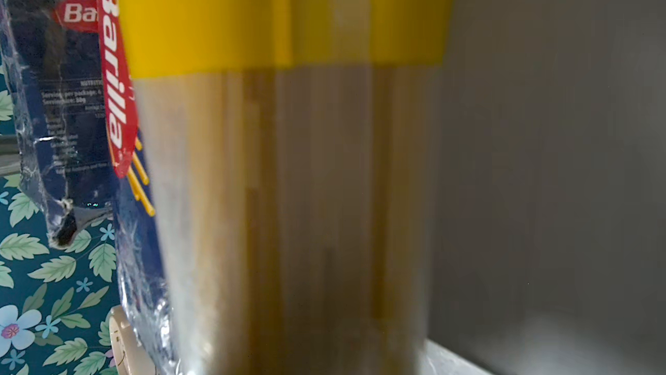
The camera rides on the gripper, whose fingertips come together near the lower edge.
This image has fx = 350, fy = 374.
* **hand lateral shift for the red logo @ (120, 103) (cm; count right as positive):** -6.9
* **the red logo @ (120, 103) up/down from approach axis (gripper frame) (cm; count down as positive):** -4.3
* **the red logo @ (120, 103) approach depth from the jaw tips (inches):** 2.7
